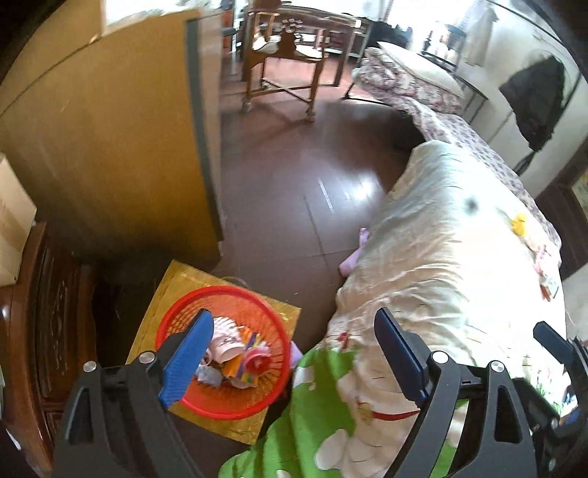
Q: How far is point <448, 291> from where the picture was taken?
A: ~0.212 m
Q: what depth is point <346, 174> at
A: ~1.040 m
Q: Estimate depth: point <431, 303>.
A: ~0.214 m
